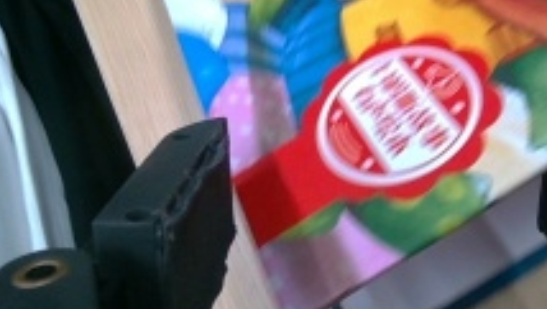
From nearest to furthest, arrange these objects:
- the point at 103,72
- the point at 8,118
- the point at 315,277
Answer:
the point at 315,277, the point at 103,72, the point at 8,118

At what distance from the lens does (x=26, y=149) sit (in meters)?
0.271

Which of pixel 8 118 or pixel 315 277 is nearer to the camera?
pixel 315 277

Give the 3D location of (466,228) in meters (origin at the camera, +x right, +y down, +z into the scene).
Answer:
(0.046, 0.018, 0.129)

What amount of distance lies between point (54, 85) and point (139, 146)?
5.73 inches

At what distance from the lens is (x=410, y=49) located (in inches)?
4.04

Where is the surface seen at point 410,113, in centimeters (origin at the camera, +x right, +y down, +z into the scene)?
(2.4, -0.7, 9.5)

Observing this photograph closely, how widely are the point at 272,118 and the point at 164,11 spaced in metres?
0.104

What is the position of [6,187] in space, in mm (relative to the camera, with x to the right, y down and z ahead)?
(-113, 14, 254)

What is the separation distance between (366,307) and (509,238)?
37mm

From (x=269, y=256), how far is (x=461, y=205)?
34 millimetres

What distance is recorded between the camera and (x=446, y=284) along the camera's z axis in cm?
12.6

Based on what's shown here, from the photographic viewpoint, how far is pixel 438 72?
9.6cm

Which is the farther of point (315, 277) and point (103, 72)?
point (103, 72)

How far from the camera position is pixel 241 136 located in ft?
0.377

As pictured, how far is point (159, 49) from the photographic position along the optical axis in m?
0.191

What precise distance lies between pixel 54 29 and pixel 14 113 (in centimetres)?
6.4

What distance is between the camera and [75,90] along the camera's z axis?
30.3cm

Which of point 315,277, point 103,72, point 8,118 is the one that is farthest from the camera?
point 8,118

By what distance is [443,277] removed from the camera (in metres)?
0.126

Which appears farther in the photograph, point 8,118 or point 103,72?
point 8,118

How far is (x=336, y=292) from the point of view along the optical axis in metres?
0.090

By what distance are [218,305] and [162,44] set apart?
3.60 inches
